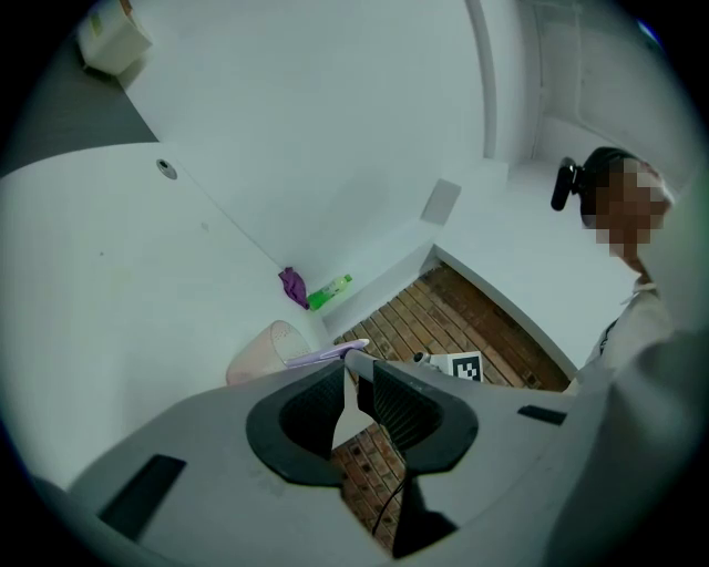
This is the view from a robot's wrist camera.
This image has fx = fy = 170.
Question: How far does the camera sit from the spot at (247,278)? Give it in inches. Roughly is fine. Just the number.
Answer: 13

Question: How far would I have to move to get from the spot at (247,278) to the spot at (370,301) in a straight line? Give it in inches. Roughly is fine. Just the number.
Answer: 21

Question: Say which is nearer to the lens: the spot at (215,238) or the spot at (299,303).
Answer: spot at (215,238)

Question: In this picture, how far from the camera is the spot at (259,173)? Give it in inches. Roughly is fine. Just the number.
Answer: 15

